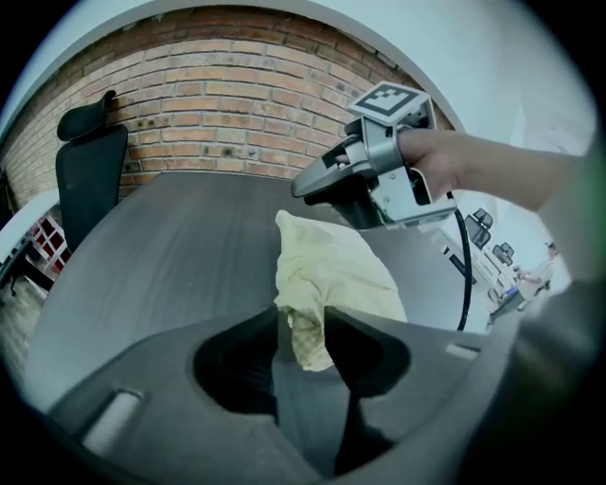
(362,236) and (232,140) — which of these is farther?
(232,140)

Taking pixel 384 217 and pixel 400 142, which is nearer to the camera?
pixel 400 142

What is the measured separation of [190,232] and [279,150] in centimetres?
46.8

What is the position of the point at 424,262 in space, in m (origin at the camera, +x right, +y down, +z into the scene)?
(0.396, 0.079, 0.389)

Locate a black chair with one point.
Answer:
(85, 161)

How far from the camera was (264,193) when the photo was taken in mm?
456

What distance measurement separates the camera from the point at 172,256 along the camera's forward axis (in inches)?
7.71

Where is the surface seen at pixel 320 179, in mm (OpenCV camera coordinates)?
(19, -68, 156)

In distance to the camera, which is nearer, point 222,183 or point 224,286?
point 224,286

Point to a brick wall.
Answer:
[237, 104]

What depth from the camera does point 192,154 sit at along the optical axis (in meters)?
0.44

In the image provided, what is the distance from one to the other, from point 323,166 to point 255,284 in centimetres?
18.9

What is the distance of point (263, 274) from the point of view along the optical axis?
8.93 inches

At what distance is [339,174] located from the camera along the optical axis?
0.14m

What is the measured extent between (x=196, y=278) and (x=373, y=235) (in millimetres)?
457

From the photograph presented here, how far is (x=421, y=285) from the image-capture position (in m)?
0.30

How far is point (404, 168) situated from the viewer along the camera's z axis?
10.6cm

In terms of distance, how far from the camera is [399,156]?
3.98 inches

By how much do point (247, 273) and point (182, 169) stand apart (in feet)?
1.93
